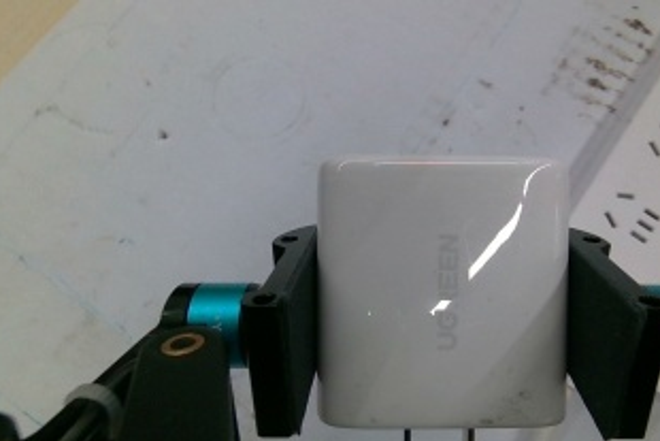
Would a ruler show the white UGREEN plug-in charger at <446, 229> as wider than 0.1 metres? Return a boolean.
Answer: False
